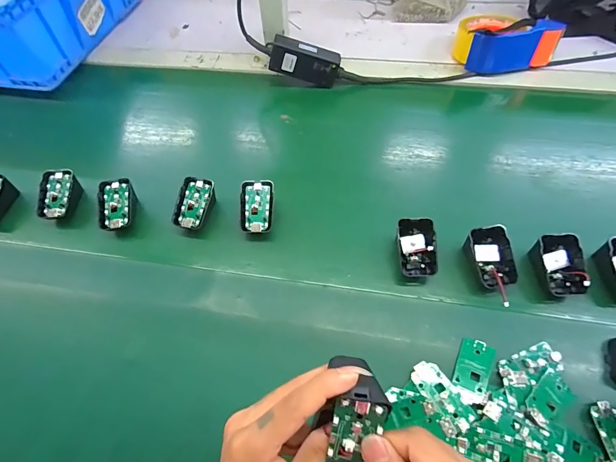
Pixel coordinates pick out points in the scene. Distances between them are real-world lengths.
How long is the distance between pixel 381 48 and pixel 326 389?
657mm

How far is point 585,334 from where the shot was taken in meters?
0.38

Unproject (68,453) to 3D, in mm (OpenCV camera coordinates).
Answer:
(-232, 216, 328)

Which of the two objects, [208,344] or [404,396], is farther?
[208,344]

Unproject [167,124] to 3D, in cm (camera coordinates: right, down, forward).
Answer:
(-24.2, -18.2, 58.3)

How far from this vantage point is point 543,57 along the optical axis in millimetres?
596

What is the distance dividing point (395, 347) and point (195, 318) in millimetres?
224

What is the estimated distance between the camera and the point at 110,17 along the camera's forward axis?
28.99 inches

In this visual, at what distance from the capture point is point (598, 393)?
0.35 metres

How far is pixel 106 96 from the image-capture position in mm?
710

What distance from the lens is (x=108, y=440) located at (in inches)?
13.23

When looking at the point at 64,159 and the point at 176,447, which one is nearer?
the point at 176,447

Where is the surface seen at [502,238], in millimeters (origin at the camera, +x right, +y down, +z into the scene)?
(226, 9, 411)

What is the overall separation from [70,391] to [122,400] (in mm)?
55

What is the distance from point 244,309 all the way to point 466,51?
0.56 metres

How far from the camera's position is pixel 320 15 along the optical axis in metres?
0.75

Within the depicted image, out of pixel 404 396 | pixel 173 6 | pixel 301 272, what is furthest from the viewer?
pixel 173 6

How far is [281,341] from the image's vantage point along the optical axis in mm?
386

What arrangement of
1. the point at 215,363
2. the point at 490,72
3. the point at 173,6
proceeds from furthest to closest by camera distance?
the point at 173,6 → the point at 490,72 → the point at 215,363

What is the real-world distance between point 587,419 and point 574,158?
36.0cm

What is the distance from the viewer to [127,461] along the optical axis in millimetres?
330

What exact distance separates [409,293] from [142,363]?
312 mm

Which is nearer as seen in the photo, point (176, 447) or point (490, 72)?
point (176, 447)
